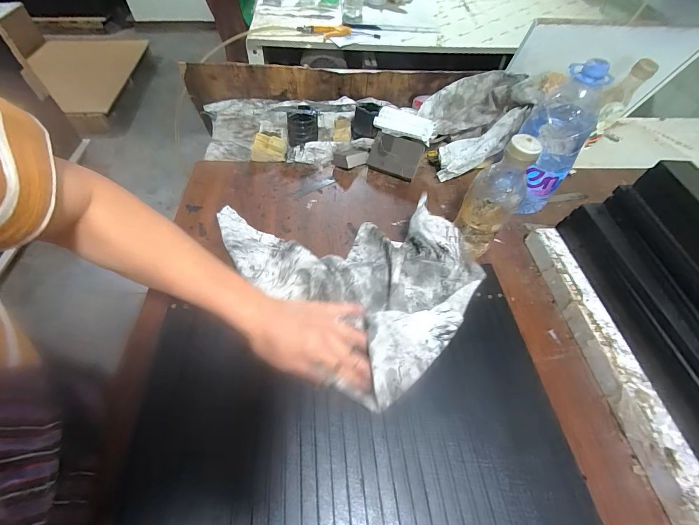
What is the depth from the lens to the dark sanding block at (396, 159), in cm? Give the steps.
Opposite edges: (371, 146), (419, 162)
True span parallel to the image plane: about 10.0 cm
Span in pixels = sqrt((419 - 371)^2 + (162 - 146)^2) = 51 px
Focal length: about 330 px
Distance = focal length * true span / span in pixels = 330 * 10.0 / 51 = 64.7 cm
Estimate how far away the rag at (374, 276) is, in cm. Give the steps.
Opposite edges: (224, 205), (393, 404)
True span parallel to the image plane: about 39.1 cm
Span in pixels = sqrt((393 - 224)^2 + (404 - 205)^2) = 261 px
Distance = focal length * true span / span in pixels = 330 * 39.1 / 261 = 49.4 cm
